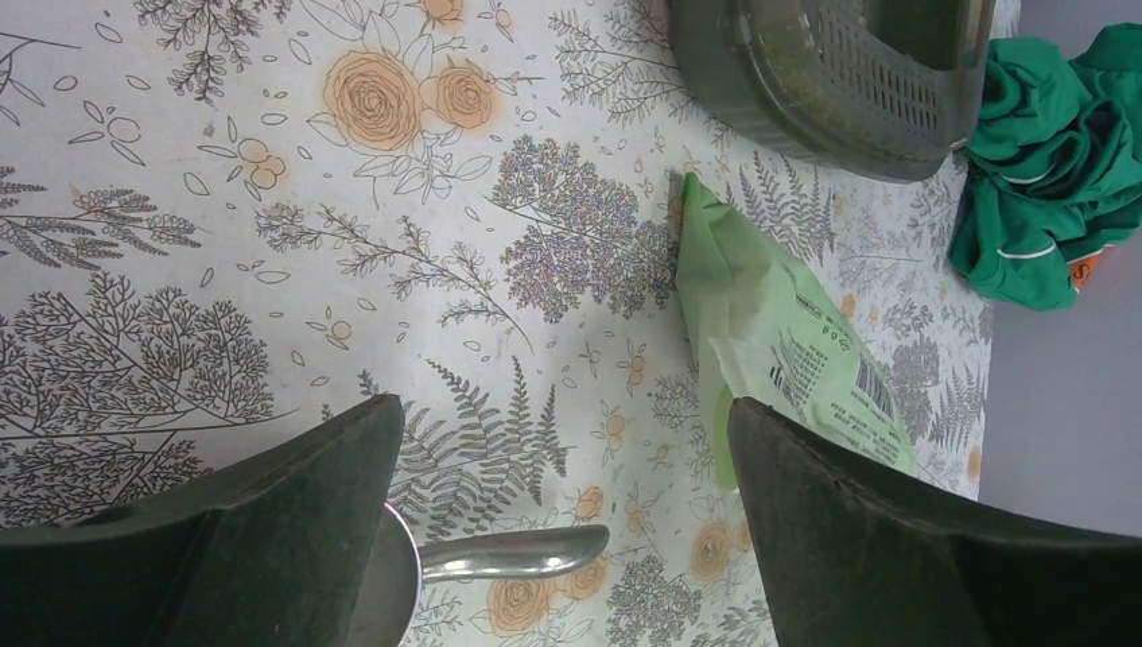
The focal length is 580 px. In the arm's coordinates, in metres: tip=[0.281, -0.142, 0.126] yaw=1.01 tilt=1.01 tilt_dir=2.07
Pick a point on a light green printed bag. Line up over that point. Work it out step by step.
Light green printed bag: pixel (779, 349)
Where the gripper would land: (395, 365)
Gap right in the picture ≈ 0.188 m
Gap up in the picture ≈ 0.002 m
Picture right, in the arm's axes = (cos(yaw), sin(yaw)) = (cos(1.01), sin(1.01)) = (0.532, 0.847)
Picture up, in the arm's axes = (-sin(yaw), cos(yaw)) = (-0.847, 0.532)
Move = gap right × picture right + gap up × picture up = 0.188 × (0.532, 0.847) + 0.002 × (-0.847, 0.532) = (0.098, 0.160) m
Target = tip + move = (0.281, -0.142) + (0.098, 0.160) = (0.379, 0.018) m
Length of the move = √(0.098² + 0.160²) = 0.188 m
Lined up to begin with (within 0.02 m)? 0.188 ≥ 0.02, so no
